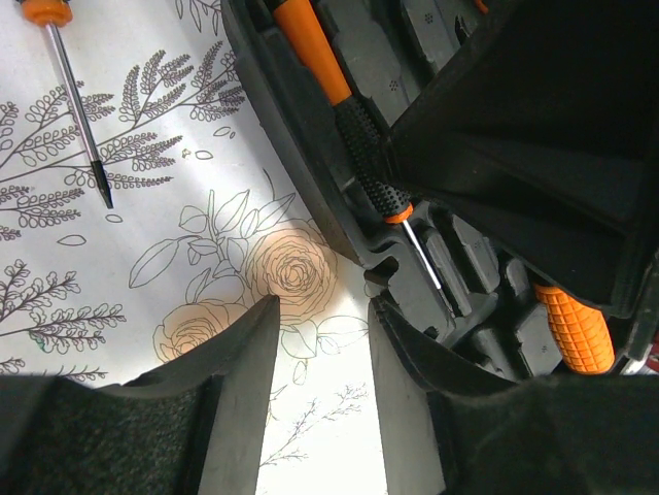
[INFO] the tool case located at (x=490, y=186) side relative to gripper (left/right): right
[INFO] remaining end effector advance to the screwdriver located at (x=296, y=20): 4.4cm
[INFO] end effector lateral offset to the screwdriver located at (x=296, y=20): left by 0.6cm
